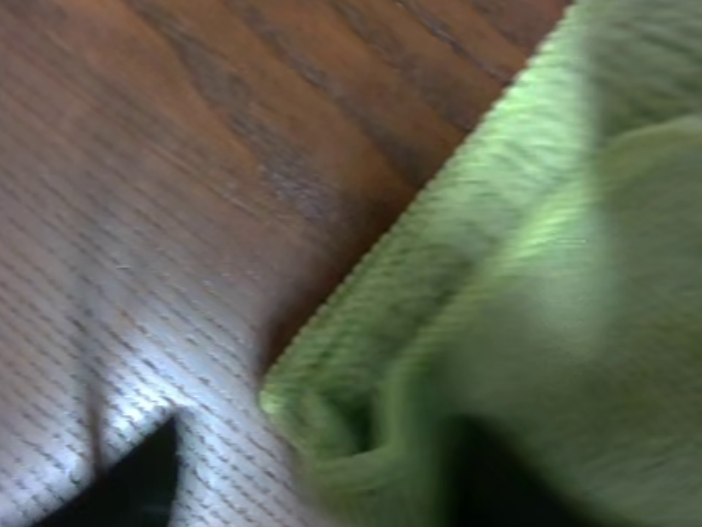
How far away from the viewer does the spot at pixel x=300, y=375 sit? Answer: 4.3 inches
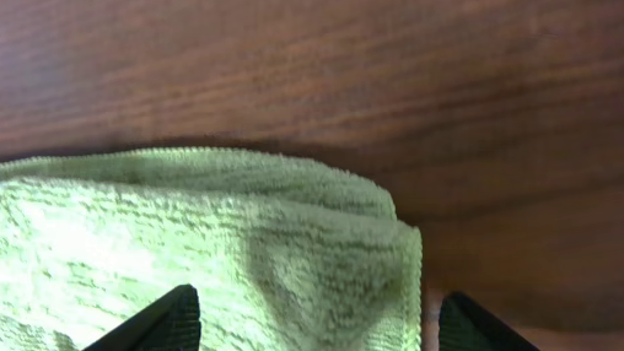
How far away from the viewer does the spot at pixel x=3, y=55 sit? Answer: 8.0 inches
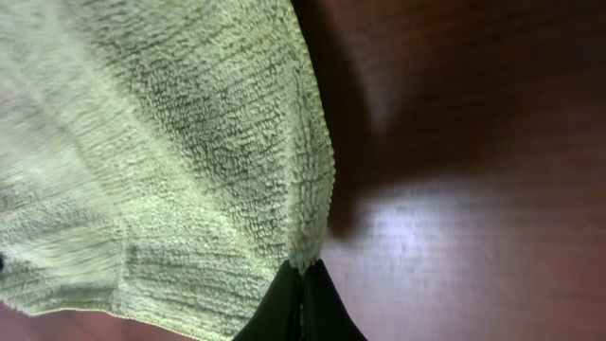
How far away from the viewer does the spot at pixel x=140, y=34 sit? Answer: 4.4 inches
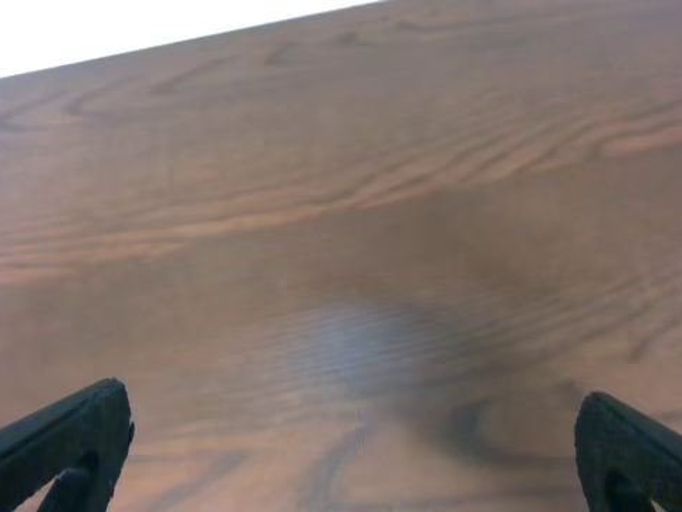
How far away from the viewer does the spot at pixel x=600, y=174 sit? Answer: 15.3 inches
